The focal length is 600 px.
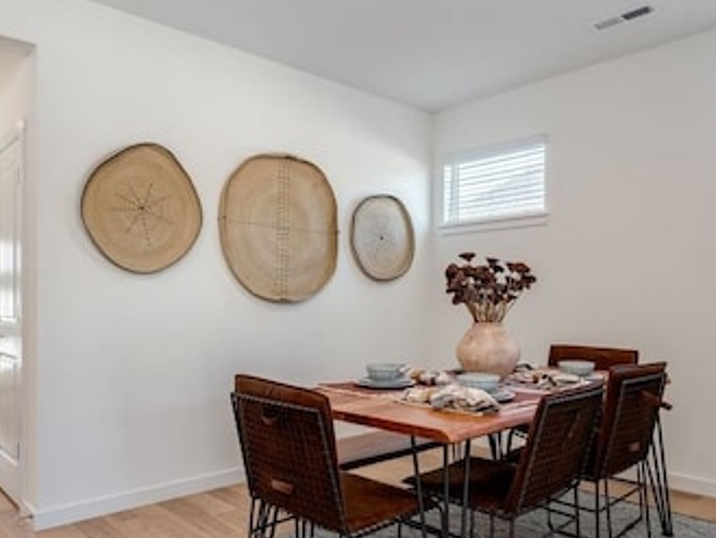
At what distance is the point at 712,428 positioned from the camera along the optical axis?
11.2 ft

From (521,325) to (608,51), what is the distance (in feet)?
5.90

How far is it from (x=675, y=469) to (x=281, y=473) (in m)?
2.78

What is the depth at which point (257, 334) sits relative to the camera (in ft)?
12.1

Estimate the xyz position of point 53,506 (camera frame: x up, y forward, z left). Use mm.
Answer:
(-1147, 2764, 1477)

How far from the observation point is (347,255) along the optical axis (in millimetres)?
4273

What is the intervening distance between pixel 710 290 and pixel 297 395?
2.78 meters

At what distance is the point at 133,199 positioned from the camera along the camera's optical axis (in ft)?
10.2

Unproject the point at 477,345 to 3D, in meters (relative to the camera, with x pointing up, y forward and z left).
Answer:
(-0.34, 2.67, -0.52)

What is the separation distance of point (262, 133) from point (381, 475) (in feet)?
7.38

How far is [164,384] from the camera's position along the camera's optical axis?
3218 mm

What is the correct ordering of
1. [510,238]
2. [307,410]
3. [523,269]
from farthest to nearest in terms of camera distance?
[510,238], [523,269], [307,410]

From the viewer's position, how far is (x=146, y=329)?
10.4 feet

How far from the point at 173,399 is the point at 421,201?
255 centimetres

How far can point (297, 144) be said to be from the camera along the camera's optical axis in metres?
4.01

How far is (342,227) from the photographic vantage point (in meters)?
4.25

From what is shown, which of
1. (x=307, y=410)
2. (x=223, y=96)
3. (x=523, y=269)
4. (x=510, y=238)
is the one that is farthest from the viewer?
(x=510, y=238)

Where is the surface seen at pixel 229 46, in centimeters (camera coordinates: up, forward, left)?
(130, 363, 77)

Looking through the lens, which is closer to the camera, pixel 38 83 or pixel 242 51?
pixel 38 83

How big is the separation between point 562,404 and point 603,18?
7.89ft

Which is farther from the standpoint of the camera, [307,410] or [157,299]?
[157,299]

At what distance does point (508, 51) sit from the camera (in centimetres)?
380

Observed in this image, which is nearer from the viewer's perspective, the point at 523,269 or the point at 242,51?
the point at 523,269
